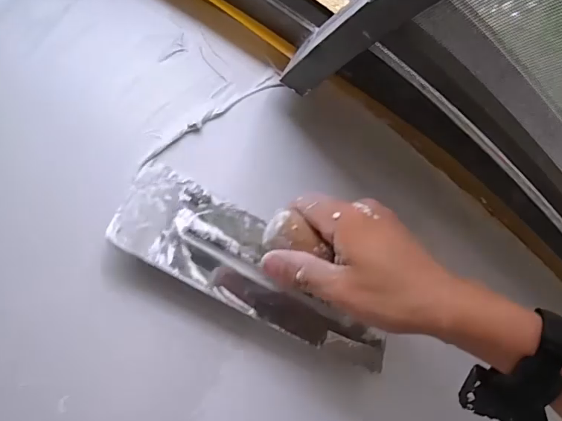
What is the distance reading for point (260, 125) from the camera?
0.39 metres

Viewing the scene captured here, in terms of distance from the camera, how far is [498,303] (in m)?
0.25

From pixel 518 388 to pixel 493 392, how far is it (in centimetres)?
3.1

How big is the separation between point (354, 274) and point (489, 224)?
27.7 cm

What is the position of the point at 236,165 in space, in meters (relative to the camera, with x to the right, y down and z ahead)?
(-0.036, -0.037, 0.372)

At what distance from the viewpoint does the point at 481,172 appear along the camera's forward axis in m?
0.42

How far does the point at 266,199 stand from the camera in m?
0.38

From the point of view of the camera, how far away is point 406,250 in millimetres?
273

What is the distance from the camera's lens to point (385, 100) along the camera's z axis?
0.40m

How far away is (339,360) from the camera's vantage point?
1.201 feet

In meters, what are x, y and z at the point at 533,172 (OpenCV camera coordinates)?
(0.201, -0.037, 0.329)

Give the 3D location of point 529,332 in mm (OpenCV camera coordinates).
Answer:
(151, 71, 242)

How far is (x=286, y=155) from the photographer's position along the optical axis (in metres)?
0.40

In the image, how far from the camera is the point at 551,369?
0.23m

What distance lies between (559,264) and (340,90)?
1.104 ft
